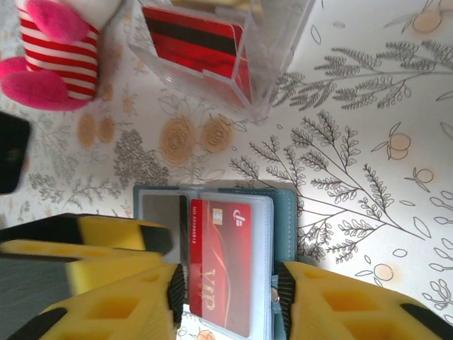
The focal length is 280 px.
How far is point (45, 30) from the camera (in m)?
0.219
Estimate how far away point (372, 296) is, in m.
0.066
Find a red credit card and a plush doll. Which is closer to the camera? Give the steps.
Red credit card: at (221, 224), depth ≈ 18.8 cm
Plush doll: at (54, 78), depth ≈ 24.5 cm
Compare the depths: 18.8 < 24.5
Answer: red credit card
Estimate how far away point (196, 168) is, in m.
0.221
